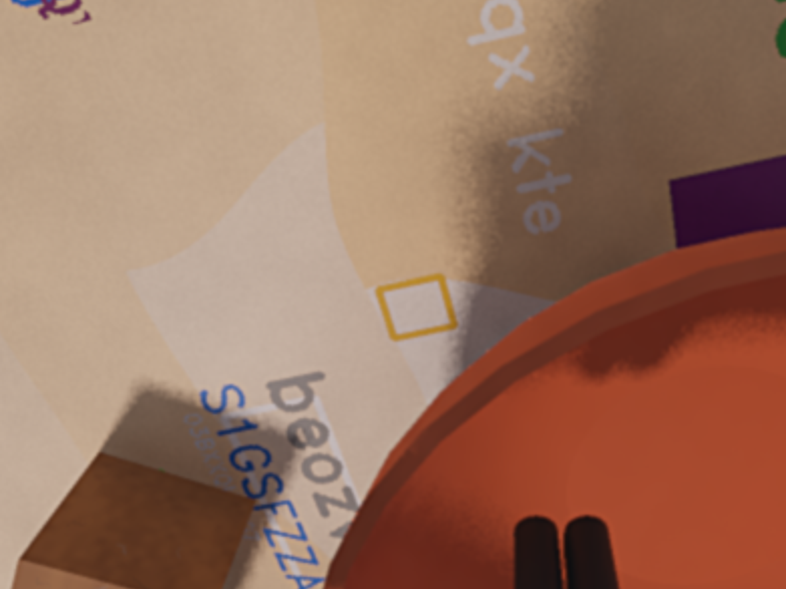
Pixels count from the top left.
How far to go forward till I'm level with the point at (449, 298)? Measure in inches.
1.4
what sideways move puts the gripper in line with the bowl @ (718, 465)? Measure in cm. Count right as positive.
3.8
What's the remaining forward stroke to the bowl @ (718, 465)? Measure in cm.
3.3
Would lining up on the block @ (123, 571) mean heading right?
No
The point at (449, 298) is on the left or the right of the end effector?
left
